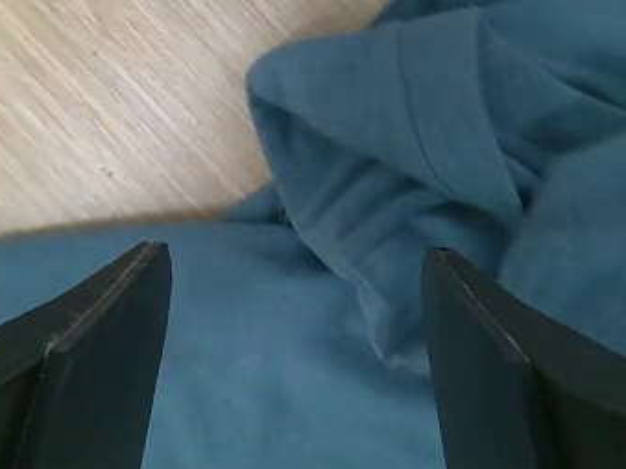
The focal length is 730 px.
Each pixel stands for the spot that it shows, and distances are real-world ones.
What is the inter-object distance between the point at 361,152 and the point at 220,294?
74 millimetres

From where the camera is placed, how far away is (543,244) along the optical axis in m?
0.203

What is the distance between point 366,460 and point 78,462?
7.75 inches

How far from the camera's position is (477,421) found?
0.106 meters

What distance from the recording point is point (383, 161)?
0.765 ft

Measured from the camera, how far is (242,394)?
0.880ft

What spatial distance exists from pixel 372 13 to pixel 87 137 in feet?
0.374

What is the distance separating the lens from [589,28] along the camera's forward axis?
23.4cm

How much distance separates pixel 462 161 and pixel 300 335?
3.39 inches

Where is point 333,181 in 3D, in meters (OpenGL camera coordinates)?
(0.007, 0.018, -0.243)

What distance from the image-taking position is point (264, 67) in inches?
9.35

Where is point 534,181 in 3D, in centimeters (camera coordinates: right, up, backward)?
(6.7, 1.6, -21.7)

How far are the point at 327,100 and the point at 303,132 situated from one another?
0.020 meters

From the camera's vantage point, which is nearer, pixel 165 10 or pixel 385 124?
pixel 385 124

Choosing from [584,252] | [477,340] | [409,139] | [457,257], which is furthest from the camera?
[409,139]

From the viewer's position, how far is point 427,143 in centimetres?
22.0

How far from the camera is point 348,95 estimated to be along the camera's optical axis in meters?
0.227

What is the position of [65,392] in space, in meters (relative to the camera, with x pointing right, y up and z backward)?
(-0.030, -0.019, -0.088)

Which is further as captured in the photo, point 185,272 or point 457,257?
point 185,272

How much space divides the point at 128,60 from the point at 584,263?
16.9 centimetres

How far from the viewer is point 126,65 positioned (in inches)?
10.18

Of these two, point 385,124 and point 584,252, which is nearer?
point 584,252

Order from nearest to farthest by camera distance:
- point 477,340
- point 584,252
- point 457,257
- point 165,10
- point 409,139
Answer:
point 477,340 → point 457,257 → point 584,252 → point 409,139 → point 165,10
